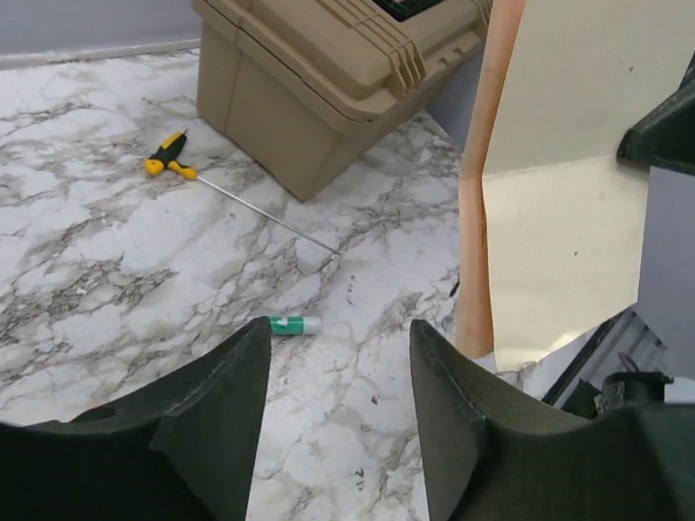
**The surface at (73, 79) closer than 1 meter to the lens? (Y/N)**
Y

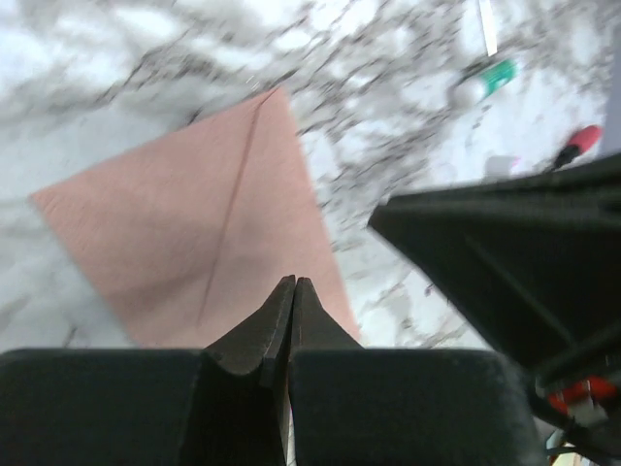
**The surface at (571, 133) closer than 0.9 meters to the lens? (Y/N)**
Y

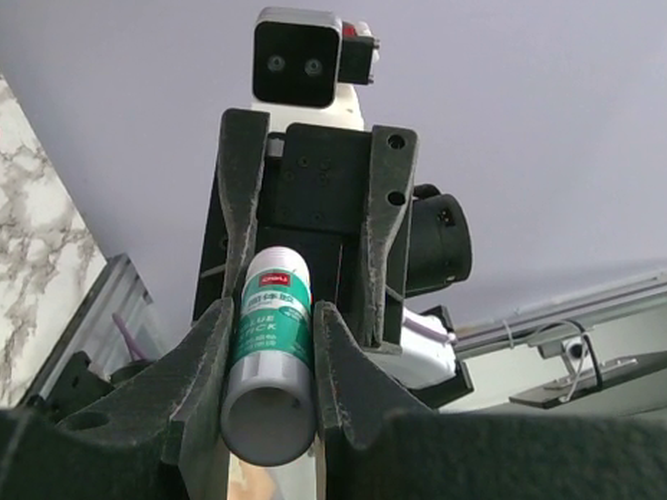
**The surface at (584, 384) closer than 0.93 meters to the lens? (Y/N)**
Y

